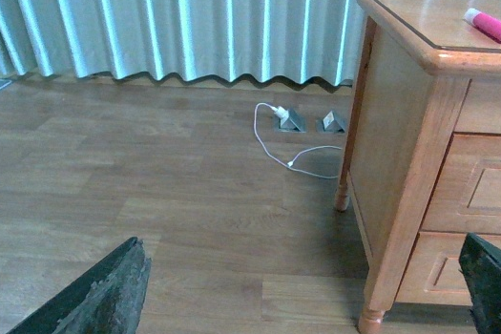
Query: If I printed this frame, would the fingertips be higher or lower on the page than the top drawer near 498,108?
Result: lower
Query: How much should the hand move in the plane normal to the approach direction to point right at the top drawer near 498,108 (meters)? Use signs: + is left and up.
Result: (-0.250, -0.072)
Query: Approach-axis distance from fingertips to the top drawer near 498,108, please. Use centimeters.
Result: 31.6
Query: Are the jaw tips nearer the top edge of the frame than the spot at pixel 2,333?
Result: yes
